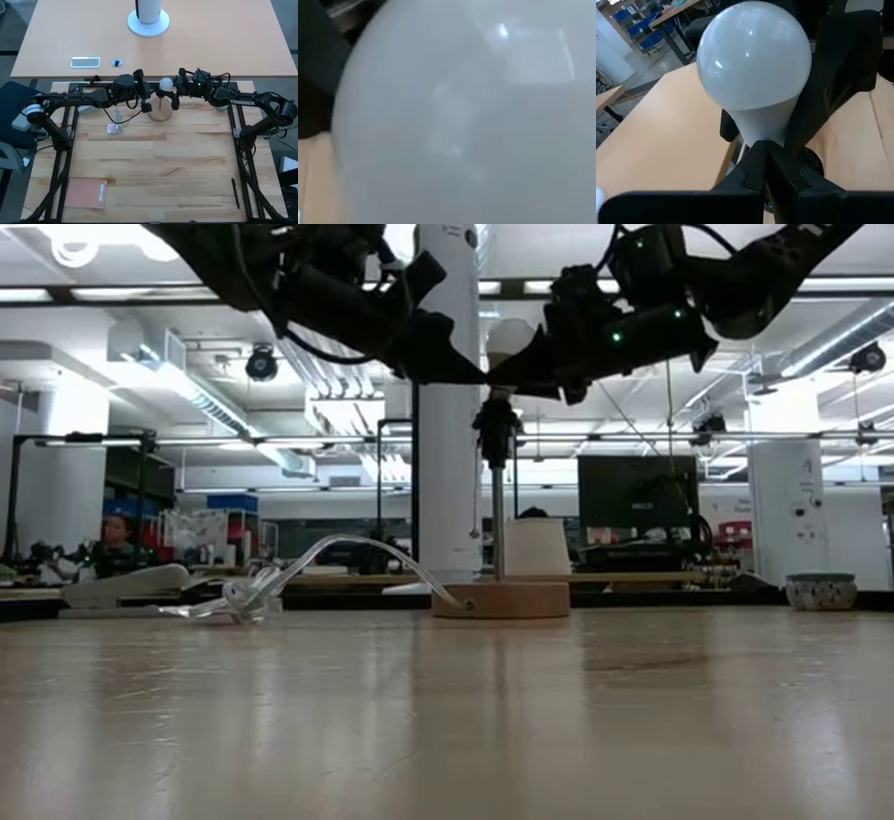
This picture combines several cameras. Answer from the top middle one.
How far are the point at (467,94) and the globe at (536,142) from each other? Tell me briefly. About 13 mm apart.
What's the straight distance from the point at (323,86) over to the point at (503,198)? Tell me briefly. Looks like 78 mm.
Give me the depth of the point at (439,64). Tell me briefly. 68 mm, roughly.
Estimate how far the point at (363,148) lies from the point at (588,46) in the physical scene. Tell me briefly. Approximately 38 mm.
